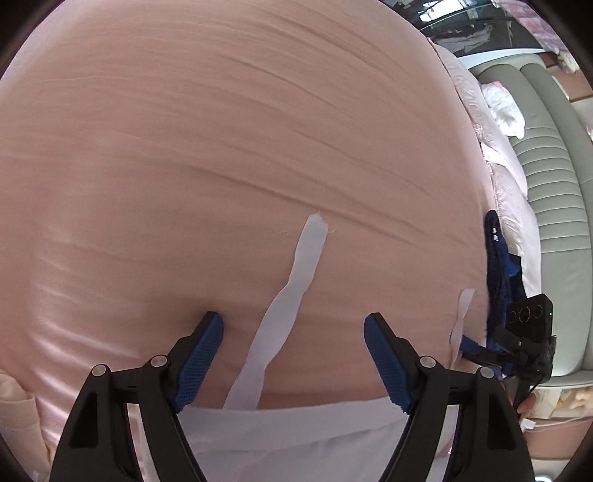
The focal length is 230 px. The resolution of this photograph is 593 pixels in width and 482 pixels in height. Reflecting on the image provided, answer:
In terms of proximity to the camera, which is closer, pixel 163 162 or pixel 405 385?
pixel 405 385

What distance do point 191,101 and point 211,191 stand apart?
0.223ft

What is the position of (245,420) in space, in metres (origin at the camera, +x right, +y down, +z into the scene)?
(-0.028, 0.095, 0.104)

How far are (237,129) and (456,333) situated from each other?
0.296 metres

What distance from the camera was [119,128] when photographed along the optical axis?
9.0 cm

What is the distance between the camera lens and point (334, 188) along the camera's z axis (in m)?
0.149

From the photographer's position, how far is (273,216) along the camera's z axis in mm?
127

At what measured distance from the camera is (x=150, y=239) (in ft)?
0.317

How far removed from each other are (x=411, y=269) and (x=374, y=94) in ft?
0.622

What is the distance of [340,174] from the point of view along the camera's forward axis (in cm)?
15.2

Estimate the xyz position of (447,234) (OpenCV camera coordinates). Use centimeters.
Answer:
(17.4, -2.3, 21.6)

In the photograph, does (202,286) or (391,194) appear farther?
(391,194)

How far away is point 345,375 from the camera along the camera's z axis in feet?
0.446

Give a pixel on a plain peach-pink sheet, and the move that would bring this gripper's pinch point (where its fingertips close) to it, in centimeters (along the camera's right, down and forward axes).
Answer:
(222, 130), offset (-4.3, -10.9, -1.2)

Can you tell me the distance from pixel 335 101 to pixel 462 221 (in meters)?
0.224

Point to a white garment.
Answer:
(297, 434)

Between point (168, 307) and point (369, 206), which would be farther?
point (369, 206)

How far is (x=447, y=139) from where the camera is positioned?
27.0cm

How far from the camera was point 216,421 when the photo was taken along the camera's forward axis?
3.82 inches
